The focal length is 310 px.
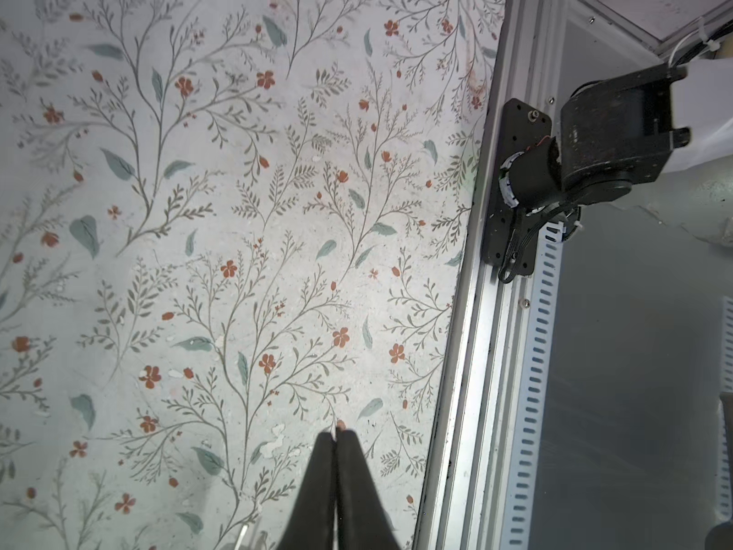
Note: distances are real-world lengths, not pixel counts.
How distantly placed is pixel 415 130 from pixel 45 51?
1.123 ft

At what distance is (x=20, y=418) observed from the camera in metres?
0.215

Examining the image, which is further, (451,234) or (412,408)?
(451,234)

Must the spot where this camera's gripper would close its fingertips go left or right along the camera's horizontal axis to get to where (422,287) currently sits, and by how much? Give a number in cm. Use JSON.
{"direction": "right", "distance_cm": 6.6}

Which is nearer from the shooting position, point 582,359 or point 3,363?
point 3,363

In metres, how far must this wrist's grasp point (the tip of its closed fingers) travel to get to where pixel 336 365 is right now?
0.209

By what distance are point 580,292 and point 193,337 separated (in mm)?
468

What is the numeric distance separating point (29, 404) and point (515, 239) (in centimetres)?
47.7

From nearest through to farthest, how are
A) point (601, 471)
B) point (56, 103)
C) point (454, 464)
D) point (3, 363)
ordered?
point (3, 363) → point (56, 103) → point (454, 464) → point (601, 471)

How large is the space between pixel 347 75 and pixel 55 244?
305mm

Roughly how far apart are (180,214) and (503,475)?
1.395 ft

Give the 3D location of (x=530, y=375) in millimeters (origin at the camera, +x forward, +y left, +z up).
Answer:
(391, -198, -115)

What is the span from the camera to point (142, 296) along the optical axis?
0.248m

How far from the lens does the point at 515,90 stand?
16.23 inches

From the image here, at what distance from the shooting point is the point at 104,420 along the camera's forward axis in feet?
0.765

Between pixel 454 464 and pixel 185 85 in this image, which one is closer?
pixel 185 85

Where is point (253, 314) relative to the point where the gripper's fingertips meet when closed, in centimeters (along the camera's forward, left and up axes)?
(18.2, 9.8, 1.6)

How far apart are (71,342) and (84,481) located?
0.103 m

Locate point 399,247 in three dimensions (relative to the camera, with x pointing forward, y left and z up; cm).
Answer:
(33.6, -3.3, 2.8)

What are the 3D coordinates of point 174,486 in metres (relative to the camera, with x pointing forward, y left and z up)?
(0.247, 0.160, -0.165)

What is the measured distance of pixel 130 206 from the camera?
24.9 cm

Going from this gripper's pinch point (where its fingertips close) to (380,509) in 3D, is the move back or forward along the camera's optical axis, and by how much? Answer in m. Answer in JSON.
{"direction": "back", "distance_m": 0.030}

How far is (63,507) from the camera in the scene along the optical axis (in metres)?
0.221

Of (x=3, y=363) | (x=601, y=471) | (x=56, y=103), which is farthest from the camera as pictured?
(x=601, y=471)

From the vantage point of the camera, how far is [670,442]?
1.523ft

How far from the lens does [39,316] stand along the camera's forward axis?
0.223 m

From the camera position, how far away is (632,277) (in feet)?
1.518
